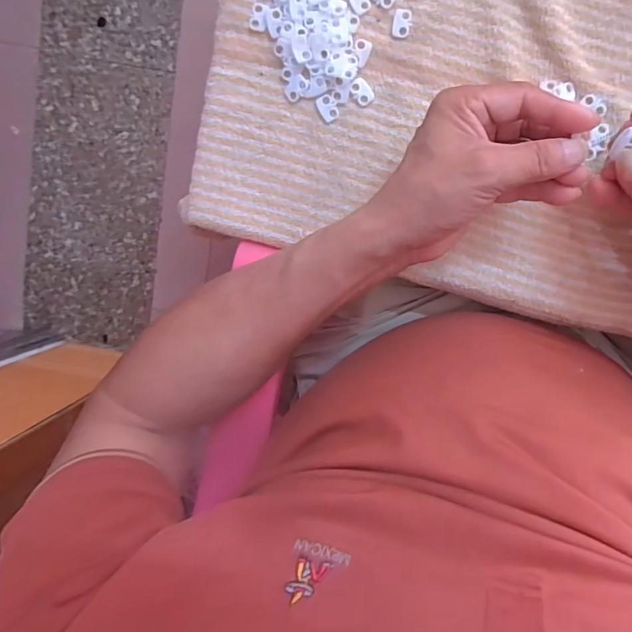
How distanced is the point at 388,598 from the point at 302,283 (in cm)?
16.7

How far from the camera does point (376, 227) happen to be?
0.873 feet

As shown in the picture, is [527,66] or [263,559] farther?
[527,66]

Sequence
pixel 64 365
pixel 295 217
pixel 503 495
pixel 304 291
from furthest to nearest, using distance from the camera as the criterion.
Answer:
pixel 64 365
pixel 295 217
pixel 304 291
pixel 503 495

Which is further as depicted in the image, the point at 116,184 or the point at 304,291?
the point at 116,184

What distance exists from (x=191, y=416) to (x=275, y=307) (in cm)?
10.3

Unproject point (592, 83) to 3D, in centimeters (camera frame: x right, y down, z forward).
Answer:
(18.9, -16.0, 29.8)

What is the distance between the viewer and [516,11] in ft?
0.988

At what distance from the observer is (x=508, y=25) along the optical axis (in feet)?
0.992

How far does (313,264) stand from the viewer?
28.6 cm

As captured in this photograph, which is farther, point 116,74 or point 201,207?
point 116,74

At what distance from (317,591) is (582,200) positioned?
11.39 inches

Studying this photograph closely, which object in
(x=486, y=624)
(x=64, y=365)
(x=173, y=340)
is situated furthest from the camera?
(x=64, y=365)

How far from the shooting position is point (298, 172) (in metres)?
0.348

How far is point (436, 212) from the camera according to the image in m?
0.252

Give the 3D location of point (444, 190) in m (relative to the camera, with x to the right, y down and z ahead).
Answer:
(0.069, -0.067, 0.245)

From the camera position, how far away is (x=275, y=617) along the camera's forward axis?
21.8 centimetres

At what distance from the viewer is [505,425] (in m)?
0.272

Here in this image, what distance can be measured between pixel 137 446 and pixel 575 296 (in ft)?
1.050

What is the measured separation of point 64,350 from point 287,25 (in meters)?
0.750

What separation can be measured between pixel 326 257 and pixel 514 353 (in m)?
0.143

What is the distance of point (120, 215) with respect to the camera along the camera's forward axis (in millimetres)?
911

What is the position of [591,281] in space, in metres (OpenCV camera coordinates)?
(0.199, -0.025, 0.324)
